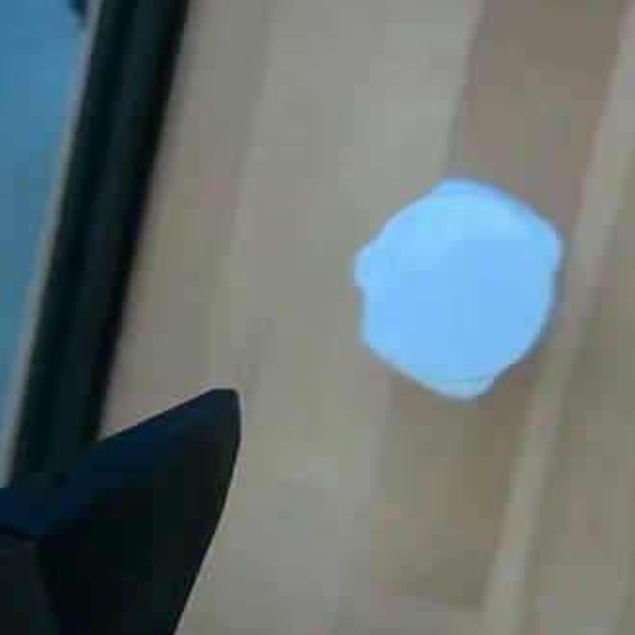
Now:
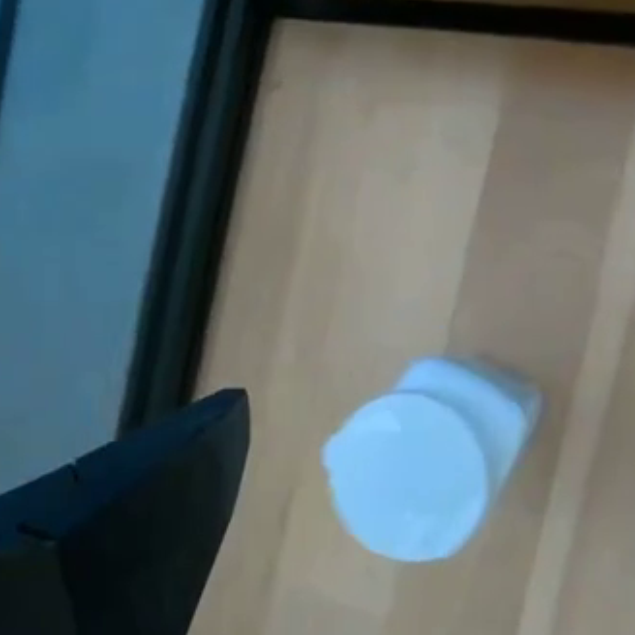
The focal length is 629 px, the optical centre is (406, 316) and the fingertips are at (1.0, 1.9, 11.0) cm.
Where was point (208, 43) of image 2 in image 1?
out of view
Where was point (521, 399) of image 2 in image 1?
[550, 223]
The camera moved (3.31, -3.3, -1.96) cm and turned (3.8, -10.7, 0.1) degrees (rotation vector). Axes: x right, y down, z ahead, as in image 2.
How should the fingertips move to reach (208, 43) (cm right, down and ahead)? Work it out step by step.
Match in image 1: out of view, so can't triangulate
Estimated depth: about 23.8 cm
Right of the camera = (x - centre x) * depth / focal length = (208 - 406) * 23.8 / 629 = -7.5 cm
Down from the camera = (y - centre y) * depth / focal length = (43 - 316) * 23.8 / 629 = -10.3 cm
Offset = (right, down, depth) - fingertips = (-7.5, -10.3, 23.8) - (1.0, 1.9, 11.0) = (-8.5, -12.2, 12.8) cm
Between the fingers? no
